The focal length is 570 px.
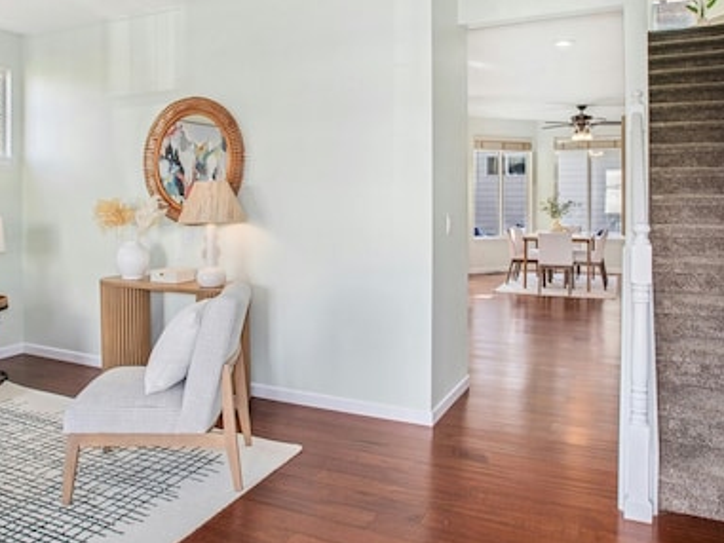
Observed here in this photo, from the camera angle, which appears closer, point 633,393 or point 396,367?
point 633,393

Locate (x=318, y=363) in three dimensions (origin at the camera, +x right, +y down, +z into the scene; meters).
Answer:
(-0.28, 0.58, 3.79)

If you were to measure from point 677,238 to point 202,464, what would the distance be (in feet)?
9.37

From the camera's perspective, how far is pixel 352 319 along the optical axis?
12.0 ft

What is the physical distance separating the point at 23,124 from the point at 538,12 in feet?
13.9

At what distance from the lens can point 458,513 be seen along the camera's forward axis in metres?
2.50

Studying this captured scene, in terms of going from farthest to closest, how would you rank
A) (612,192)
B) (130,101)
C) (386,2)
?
(612,192) → (130,101) → (386,2)

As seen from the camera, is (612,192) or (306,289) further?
(612,192)

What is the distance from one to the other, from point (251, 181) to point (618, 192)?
7.88 metres

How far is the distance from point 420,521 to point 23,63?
15.7ft

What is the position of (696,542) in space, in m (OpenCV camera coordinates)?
(1.30, 1.04, 2.28)

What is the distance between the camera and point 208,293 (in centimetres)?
367

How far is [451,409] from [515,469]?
0.87 m

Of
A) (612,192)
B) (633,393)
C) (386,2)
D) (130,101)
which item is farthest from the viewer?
(612,192)

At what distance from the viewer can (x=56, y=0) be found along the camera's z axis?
3.91m

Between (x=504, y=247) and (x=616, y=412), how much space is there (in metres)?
6.71

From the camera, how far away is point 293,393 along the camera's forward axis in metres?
3.89

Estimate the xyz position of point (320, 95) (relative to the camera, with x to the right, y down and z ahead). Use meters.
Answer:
(-0.26, -1.13, 3.58)

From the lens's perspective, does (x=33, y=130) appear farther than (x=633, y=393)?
Yes

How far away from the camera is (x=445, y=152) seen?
11.7 feet

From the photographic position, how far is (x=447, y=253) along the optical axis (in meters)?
3.66

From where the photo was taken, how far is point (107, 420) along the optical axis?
8.25 ft

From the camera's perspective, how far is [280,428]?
3.45m
